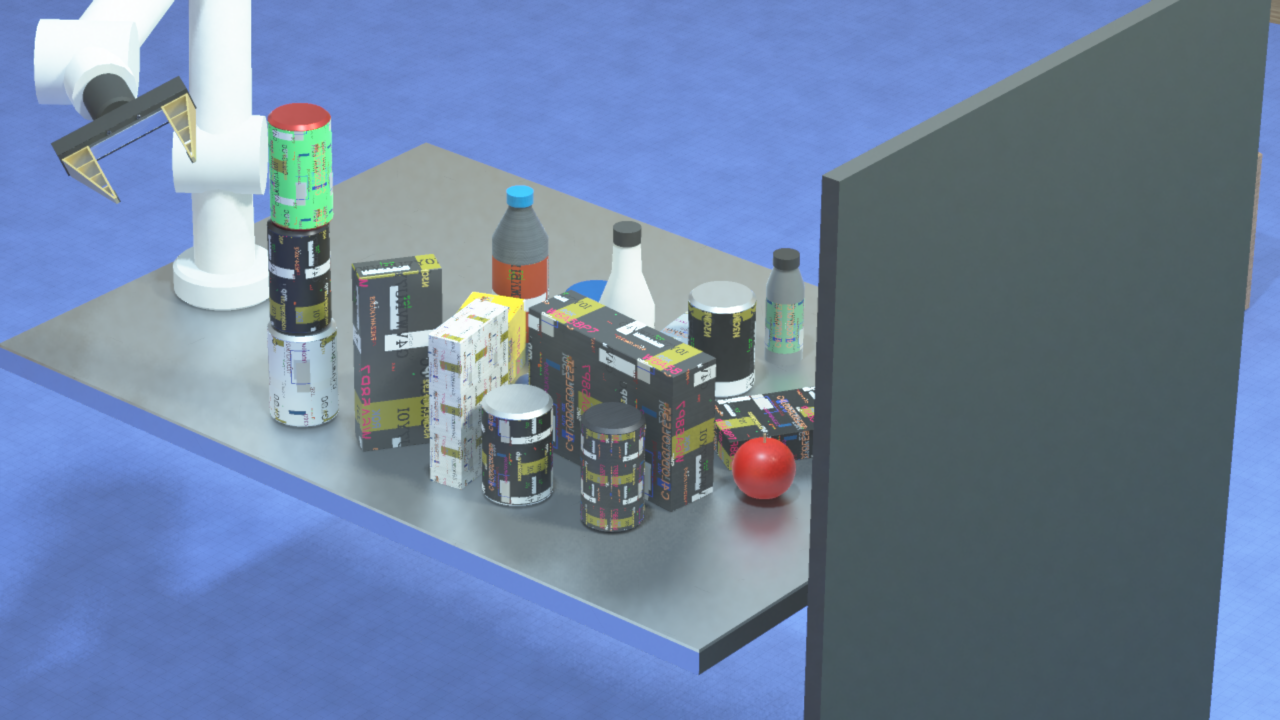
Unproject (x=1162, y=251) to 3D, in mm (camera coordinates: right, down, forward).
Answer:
(532, -110, 4340)

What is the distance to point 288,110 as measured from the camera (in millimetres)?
4453

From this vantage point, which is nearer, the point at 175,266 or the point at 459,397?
the point at 459,397

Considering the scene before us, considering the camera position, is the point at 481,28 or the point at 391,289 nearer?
the point at 391,289

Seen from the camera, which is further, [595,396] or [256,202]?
[256,202]

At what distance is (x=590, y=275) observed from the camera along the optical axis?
4.913 metres

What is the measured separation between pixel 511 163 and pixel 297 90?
0.453 metres

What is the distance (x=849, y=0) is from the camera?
290.39 inches

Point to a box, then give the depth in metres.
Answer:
(635, 373), 4.393 metres

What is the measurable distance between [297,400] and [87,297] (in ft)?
6.031

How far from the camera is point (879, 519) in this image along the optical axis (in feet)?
13.332

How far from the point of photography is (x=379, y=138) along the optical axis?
684.8 centimetres

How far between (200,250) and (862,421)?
111.1 cm

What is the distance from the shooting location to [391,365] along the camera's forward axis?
449.6cm

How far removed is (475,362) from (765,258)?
6.865ft

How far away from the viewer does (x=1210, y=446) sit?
455.7 cm

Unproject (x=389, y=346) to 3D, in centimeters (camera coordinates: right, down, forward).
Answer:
(-26.4, -1.4, 448.5)

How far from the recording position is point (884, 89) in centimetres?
704.1
